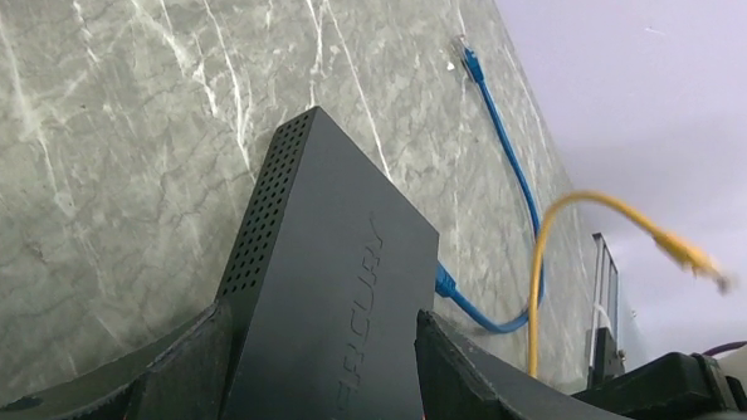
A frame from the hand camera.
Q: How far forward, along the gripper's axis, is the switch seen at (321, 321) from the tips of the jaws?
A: Around 1.3 centimetres forward.
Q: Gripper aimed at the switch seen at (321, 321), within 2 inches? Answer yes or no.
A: yes
